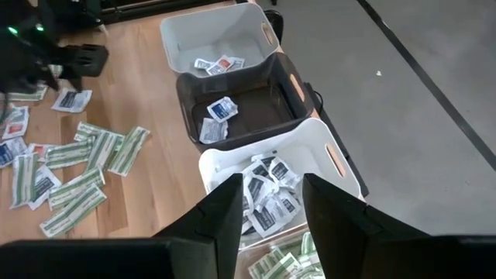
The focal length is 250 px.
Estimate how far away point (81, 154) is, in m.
0.41
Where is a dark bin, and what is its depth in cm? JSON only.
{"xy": [259, 87], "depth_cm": 49.2}
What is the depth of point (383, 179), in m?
1.31
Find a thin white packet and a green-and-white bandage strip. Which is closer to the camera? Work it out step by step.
Thin white packet: at (222, 109), depth ≈ 46.0 cm
Green-and-white bandage strip: at (125, 158), depth ≈ 41.7 cm
Depths: 41.7 < 46.0
Closer: green-and-white bandage strip
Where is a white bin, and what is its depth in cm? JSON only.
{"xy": [302, 146], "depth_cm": 43.4}
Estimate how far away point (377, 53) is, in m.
1.72
